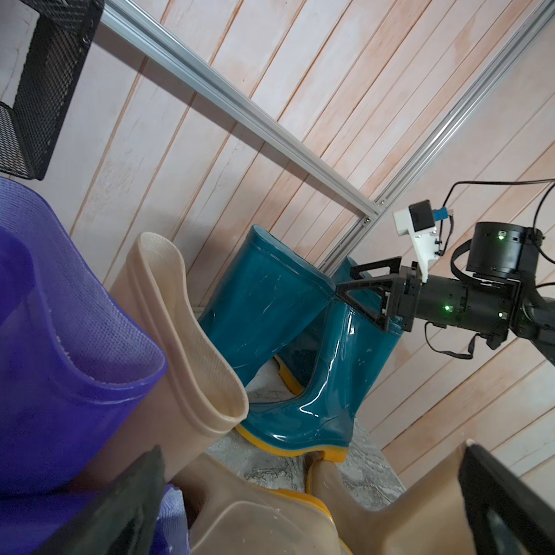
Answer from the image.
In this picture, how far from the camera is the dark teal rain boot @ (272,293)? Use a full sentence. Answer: The distance between the lens and the dark teal rain boot @ (272,293) is 43.1 cm.
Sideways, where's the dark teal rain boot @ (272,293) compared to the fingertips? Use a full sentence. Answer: The left/right displacement of the dark teal rain boot @ (272,293) relative to the tool tip is 5.6 cm left.
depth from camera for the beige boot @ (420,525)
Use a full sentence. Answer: The beige boot @ (420,525) appears at a camera distance of 38.6 cm.
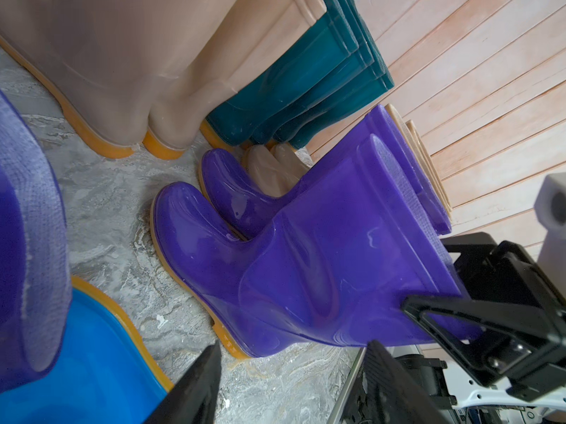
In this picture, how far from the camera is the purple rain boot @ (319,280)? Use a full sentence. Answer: The distance between the lens and the purple rain boot @ (319,280) is 19.1 cm.
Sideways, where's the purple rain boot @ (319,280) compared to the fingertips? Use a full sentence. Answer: The left/right displacement of the purple rain boot @ (319,280) relative to the tool tip is 2.1 cm right.
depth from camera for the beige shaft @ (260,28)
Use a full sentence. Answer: The beige shaft @ (260,28) appears at a camera distance of 21.6 cm.
